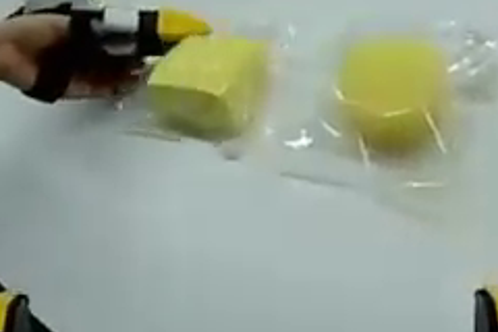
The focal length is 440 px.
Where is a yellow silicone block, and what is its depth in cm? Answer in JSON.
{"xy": [208, 88], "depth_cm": 34.5}
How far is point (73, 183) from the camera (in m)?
0.39
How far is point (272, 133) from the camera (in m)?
0.34
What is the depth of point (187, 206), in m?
0.33
